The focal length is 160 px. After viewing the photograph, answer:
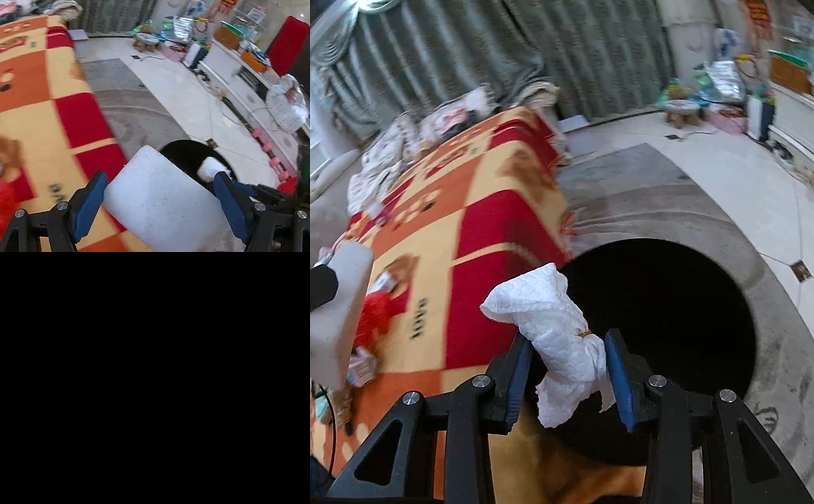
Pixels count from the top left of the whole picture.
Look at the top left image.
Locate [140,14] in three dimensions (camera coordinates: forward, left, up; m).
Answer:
(1.904, 0.223, 1.579)

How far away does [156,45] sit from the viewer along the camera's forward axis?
1.83 metres

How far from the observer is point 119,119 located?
95.2 cm

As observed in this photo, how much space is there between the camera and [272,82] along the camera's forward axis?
112.0 cm

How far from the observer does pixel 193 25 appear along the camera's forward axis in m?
1.66

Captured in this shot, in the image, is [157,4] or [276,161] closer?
[276,161]

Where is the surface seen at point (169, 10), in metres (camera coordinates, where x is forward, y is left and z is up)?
(1.768, -0.180, 1.534)

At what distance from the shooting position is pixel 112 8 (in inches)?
63.73

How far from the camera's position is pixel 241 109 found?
1429 mm

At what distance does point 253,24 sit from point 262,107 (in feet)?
3.02

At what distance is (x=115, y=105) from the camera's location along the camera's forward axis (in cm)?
101.7

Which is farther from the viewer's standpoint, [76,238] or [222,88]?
[222,88]

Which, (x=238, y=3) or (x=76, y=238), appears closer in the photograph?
(x=76, y=238)

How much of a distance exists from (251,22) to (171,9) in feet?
3.43

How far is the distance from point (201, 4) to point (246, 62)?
0.99 metres

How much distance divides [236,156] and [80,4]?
2190 mm

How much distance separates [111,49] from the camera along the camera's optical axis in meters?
1.54
